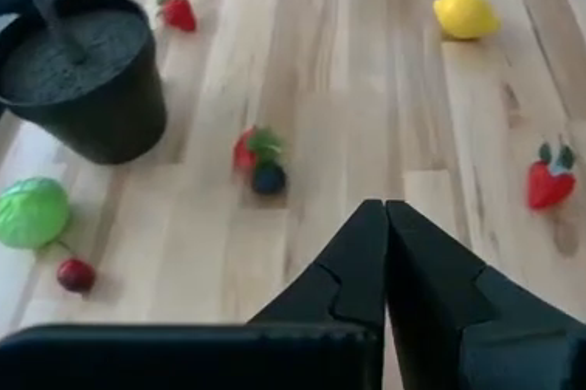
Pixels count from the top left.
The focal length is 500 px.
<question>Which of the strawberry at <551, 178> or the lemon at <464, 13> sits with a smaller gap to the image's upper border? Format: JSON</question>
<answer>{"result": "the lemon"}</answer>
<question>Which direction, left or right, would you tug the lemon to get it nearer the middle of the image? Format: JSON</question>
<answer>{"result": "left"}</answer>
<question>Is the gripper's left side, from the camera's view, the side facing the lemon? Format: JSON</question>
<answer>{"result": "no"}</answer>
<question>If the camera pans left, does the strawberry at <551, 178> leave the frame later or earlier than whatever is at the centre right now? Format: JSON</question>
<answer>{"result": "earlier"}</answer>
